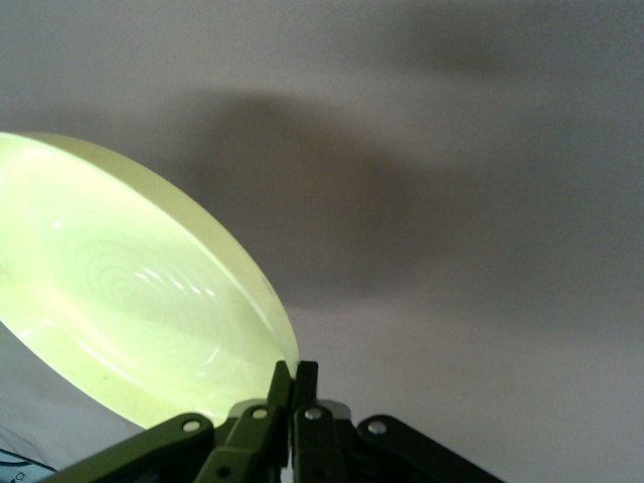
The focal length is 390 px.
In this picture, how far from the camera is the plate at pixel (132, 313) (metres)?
0.197 m

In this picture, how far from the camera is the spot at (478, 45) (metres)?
0.220 m

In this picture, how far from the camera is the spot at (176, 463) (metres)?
0.101 m

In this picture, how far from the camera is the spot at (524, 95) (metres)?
0.226 m

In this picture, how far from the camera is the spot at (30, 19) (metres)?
0.287 m

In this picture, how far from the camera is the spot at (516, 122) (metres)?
0.235 m

